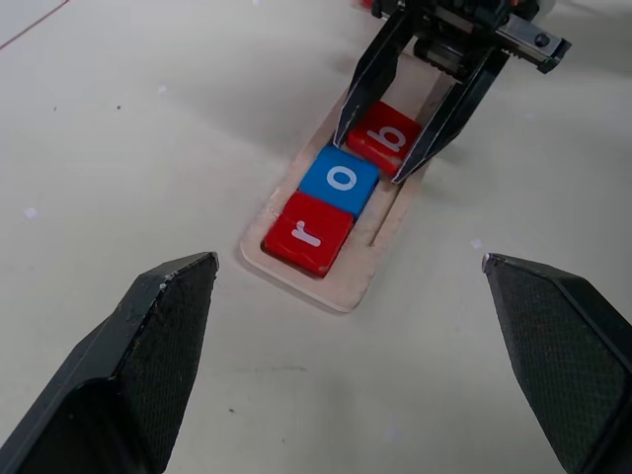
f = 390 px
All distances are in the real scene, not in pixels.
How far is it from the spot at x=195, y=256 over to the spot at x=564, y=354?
8.1 centimetres.
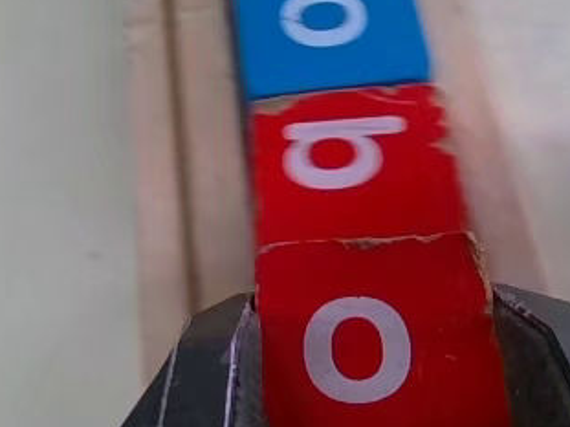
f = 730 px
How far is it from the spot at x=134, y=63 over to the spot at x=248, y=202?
3.8 centimetres.
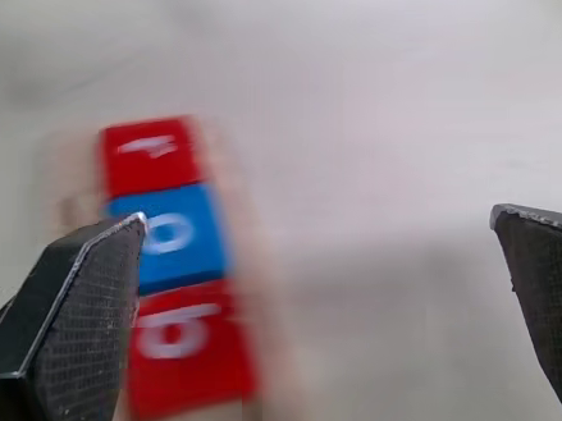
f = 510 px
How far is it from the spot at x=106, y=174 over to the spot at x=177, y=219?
2.8 centimetres.
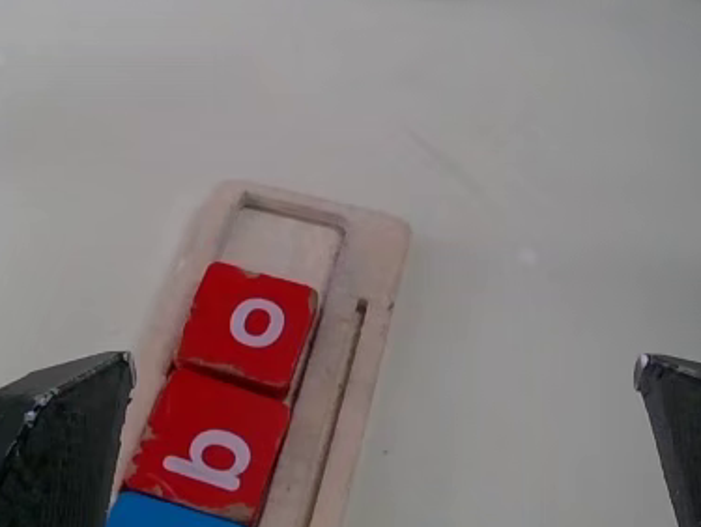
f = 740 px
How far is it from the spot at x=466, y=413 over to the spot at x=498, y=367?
1.7 centimetres.
